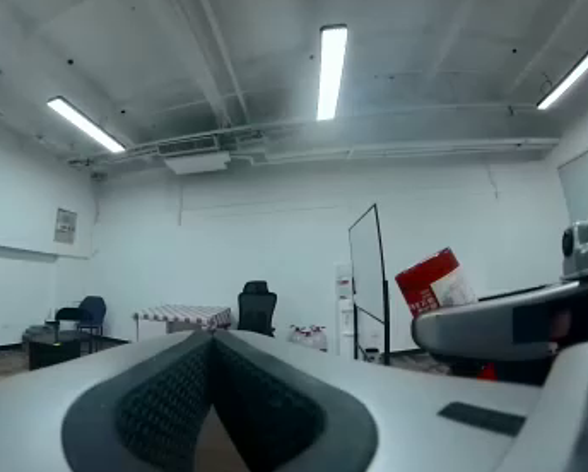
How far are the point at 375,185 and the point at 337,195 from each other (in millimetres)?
647

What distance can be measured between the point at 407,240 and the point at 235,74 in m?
3.532

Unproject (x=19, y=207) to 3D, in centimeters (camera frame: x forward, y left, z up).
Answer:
(237.4, 392.5, 28.6)

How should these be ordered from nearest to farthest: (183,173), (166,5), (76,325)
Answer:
(166,5), (76,325), (183,173)

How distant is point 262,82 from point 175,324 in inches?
157.52

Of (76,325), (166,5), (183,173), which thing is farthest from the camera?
(183,173)

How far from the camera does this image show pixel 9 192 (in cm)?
216.6

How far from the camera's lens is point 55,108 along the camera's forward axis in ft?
5.684

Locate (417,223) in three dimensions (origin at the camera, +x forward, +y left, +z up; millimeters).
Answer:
(4233, -1986, 169)

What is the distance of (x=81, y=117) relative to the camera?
6.549ft

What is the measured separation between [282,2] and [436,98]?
3.353 m

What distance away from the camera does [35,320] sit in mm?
2673

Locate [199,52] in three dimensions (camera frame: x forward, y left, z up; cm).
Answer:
(225.1, 91.8, 201.1)

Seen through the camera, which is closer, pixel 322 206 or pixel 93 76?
pixel 93 76

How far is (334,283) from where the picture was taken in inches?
160.16

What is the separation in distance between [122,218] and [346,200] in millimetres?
4033

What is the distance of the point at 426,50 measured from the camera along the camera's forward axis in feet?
10.089

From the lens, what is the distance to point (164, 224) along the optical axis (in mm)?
4135

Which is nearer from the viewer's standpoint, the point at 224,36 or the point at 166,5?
the point at 166,5

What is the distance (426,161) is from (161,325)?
5233 millimetres

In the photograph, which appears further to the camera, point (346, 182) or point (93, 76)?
point (346, 182)

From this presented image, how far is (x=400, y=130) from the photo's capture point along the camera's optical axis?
4518mm

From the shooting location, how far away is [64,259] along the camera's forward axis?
3.349 meters
